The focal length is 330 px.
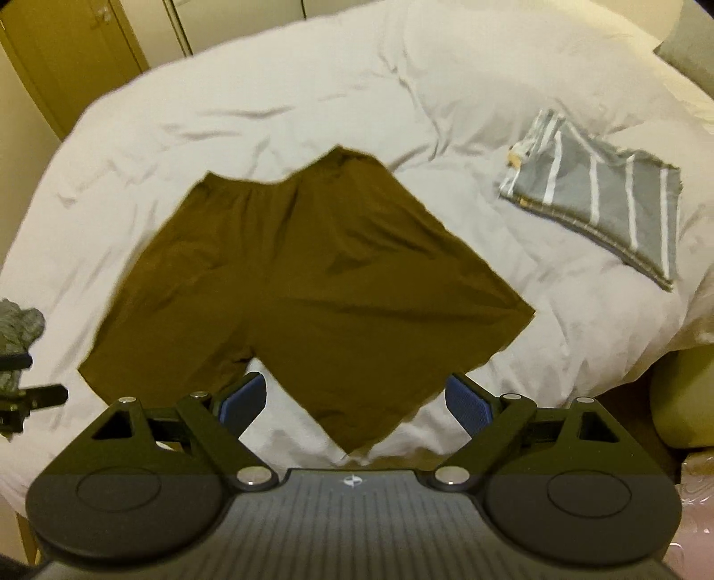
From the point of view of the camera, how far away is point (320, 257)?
1.335 ft

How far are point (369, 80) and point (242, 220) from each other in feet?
1.536

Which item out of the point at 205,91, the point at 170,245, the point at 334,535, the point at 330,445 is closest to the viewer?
the point at 334,535

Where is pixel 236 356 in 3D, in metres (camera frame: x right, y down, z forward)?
(-0.138, 0.058, 0.355)

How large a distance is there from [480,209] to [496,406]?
41.1 cm

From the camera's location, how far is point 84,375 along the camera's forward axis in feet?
1.190

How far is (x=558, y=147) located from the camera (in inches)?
16.89

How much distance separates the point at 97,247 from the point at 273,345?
1.504 feet

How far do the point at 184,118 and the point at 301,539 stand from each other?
33.77 inches

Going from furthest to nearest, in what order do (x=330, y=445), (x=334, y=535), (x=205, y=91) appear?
(x=205, y=91) > (x=330, y=445) > (x=334, y=535)

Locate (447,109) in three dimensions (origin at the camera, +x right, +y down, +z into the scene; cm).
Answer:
(17.0, -37.4, 53.8)

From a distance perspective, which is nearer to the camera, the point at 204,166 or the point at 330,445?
the point at 330,445

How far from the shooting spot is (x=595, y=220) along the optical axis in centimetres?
37.1

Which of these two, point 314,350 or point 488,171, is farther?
point 488,171

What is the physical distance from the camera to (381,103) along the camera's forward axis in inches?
23.09

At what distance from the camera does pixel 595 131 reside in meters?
0.482

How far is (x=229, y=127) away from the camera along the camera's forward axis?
1.954ft

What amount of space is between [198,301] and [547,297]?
1.453ft

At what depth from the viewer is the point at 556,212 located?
40.1 centimetres

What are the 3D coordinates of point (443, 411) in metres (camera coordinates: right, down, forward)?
(0.091, 0.112, 0.334)

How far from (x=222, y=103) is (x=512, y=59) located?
0.682 m

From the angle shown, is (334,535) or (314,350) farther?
(314,350)

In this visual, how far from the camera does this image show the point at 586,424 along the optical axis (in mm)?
73
